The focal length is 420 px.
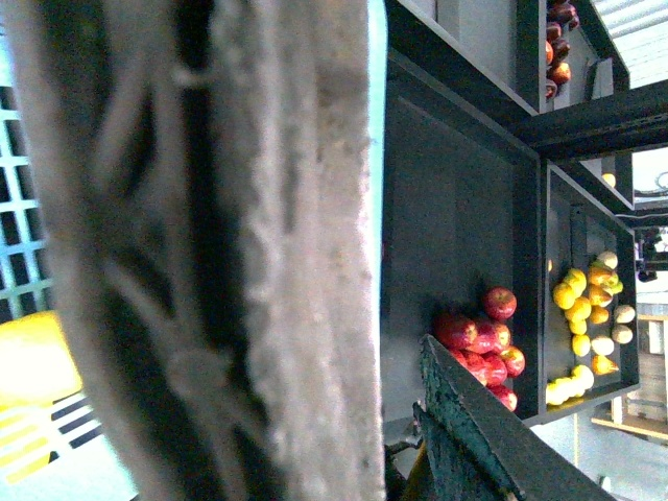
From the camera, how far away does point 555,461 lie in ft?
0.208

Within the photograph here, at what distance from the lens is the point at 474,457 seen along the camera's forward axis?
0.072 m

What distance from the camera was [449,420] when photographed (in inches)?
3.19
